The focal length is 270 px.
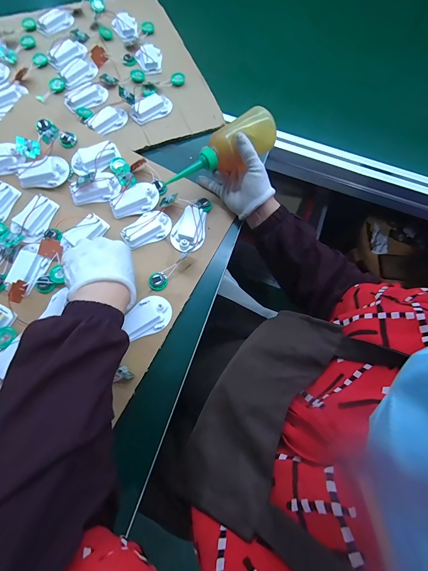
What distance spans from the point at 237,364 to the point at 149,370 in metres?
0.14

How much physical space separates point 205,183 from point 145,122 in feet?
0.56

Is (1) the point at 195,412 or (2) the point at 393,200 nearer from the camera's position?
(1) the point at 195,412

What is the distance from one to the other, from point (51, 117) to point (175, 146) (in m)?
0.22

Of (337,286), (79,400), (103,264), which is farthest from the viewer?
(337,286)

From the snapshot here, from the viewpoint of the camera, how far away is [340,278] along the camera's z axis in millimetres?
405

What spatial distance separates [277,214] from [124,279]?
24.4 centimetres

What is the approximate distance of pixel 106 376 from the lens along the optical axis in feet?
0.77

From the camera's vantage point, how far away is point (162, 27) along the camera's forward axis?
1.879ft

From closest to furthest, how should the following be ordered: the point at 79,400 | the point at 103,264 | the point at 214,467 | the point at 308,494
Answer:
the point at 308,494
the point at 79,400
the point at 214,467
the point at 103,264

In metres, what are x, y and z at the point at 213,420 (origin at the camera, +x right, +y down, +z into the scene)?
(0.000, 0.133, 0.265)

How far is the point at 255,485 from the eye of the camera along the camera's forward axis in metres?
0.21

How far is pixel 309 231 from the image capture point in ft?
1.37

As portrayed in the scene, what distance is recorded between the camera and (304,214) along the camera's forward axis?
100.7 cm

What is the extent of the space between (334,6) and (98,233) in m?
1.33

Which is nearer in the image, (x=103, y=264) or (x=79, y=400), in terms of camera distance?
(x=79, y=400)

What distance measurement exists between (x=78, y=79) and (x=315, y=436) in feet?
2.23

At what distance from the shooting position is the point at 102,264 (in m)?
0.30

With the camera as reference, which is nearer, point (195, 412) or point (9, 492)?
point (9, 492)

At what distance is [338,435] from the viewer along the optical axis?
19.6 cm

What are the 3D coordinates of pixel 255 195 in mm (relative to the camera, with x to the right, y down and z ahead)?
(62, -135, 406)

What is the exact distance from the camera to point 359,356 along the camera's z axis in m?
0.24

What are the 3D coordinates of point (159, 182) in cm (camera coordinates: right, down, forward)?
(-9.1, -17.3, 44.9)
